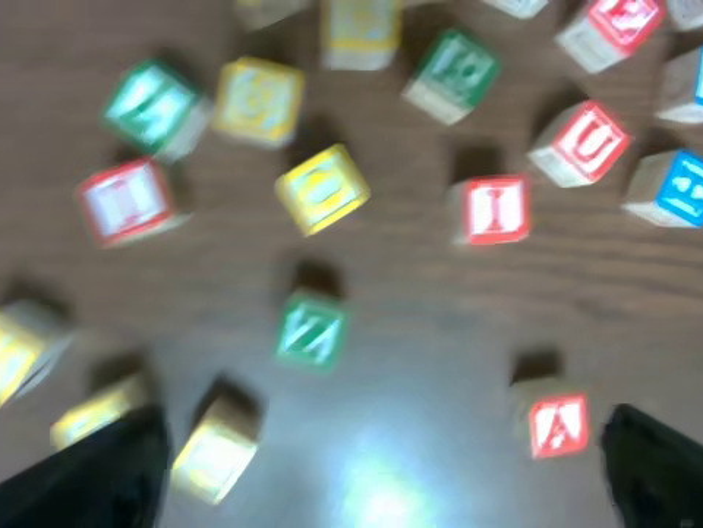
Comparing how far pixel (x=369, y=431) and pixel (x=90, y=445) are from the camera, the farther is pixel (x=369, y=431).
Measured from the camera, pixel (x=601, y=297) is 26.5 cm away.
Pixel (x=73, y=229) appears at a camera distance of 24.8 cm.
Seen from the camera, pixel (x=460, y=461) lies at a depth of 27.1 cm.
